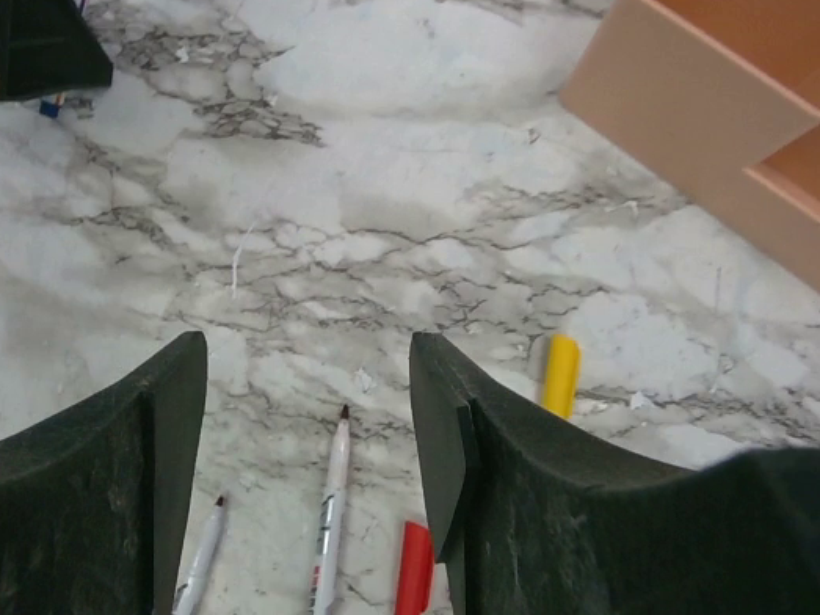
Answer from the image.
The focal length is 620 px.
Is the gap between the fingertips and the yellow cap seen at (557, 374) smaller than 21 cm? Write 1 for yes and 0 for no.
1
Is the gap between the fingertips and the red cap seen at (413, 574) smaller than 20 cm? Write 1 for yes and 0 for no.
1
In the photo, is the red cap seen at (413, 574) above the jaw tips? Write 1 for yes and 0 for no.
0
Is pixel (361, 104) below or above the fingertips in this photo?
above
